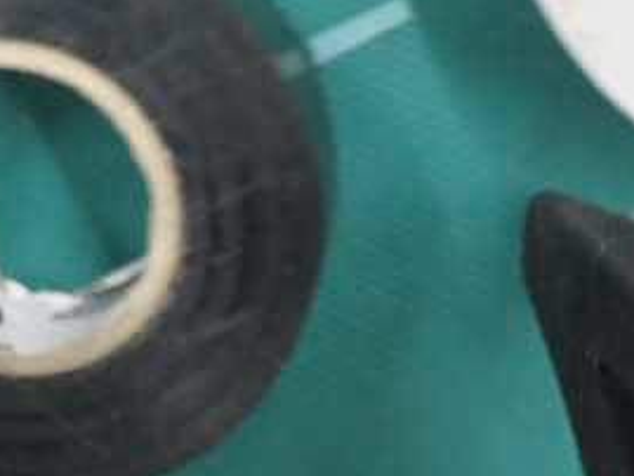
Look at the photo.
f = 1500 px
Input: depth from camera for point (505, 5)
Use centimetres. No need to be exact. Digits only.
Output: 17
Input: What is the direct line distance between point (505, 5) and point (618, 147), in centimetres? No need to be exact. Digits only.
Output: 2
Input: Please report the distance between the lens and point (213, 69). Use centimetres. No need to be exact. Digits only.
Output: 15
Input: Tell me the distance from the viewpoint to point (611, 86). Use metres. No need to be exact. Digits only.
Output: 0.15
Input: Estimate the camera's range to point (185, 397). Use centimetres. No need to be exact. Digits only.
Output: 16
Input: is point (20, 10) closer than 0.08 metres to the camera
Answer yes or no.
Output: No.
